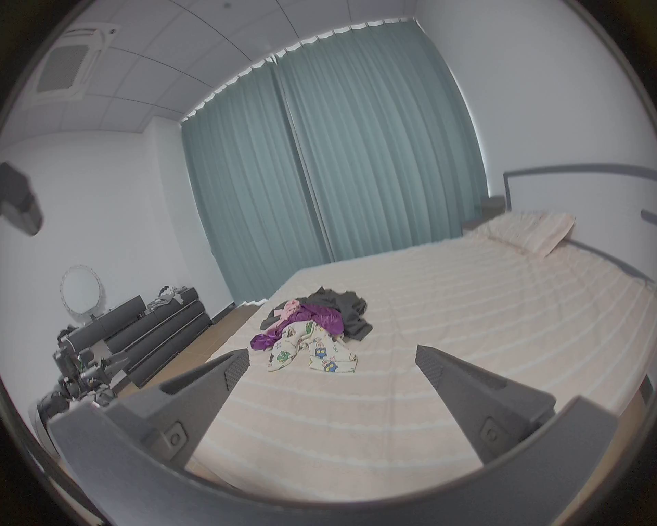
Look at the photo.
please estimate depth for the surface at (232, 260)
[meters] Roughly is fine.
2.17 meters.
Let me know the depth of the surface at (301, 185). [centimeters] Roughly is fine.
167 centimeters.
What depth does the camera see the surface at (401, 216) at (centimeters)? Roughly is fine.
157 centimeters.
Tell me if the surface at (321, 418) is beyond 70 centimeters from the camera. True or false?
False.
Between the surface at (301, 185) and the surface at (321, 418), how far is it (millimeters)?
1775 millimeters.
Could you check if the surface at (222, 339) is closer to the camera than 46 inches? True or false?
False.
